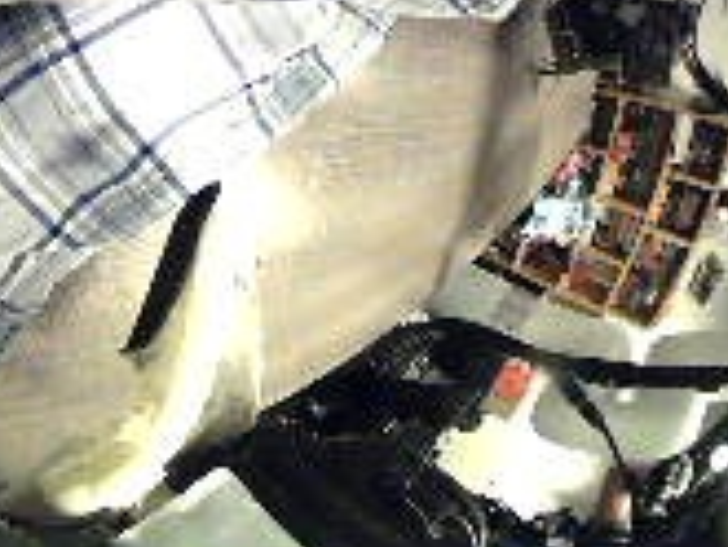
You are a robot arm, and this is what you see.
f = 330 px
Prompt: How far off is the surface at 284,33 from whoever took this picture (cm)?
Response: The depth is 7.2 centimetres.

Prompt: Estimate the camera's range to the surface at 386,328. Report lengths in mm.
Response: About 314 millimetres from the camera.

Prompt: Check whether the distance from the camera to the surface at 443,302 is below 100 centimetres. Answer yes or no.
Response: Yes.

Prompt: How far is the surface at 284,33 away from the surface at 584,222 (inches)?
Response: The distance is about 74.4 inches.

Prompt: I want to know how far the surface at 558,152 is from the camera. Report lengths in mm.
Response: It's roughly 532 millimetres from the lens.

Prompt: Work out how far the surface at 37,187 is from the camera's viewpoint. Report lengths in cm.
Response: 5.5 centimetres, roughly.

